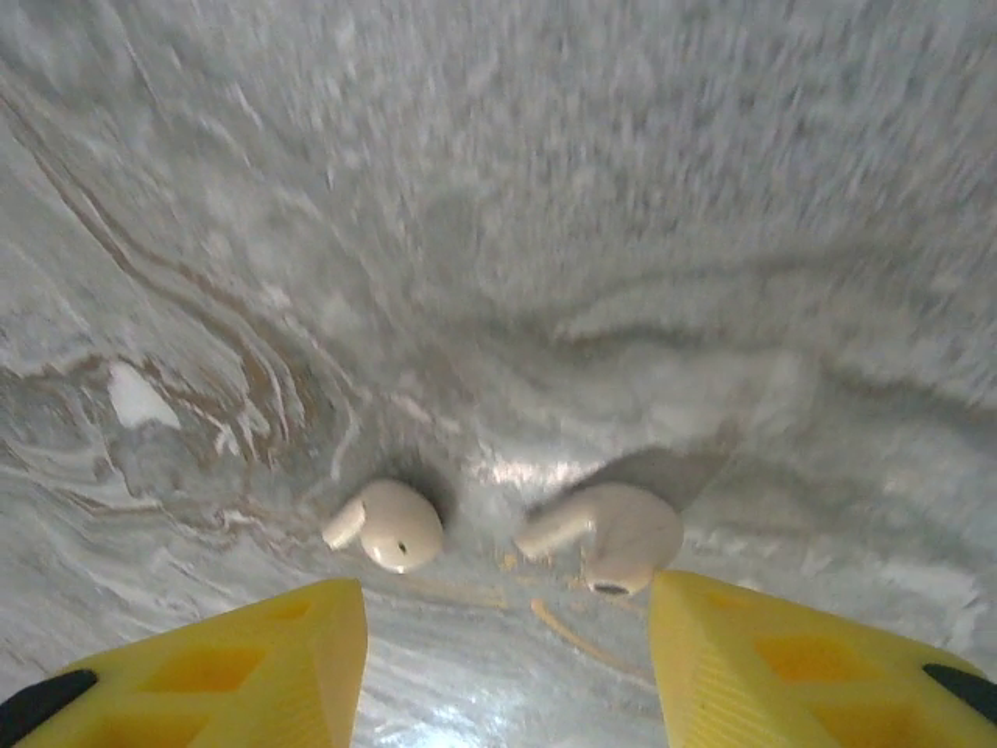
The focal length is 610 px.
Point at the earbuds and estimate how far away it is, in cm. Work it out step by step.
Position in the image: (391, 525)
Edge pixels: (373, 561), (403, 483)
Size in pixels = sqrt((403 - 373)^2 + (561 - 483)^2) = 84 px
True size: about 1.6 cm
Distance = focal length * true size / size in pixels = 610 * 1.6 / 84 = 11.6 cm
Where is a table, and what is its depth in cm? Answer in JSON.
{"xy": [623, 187], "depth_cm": 8.6}
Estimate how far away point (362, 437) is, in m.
0.124
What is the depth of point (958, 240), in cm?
7.4
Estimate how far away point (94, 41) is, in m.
0.109
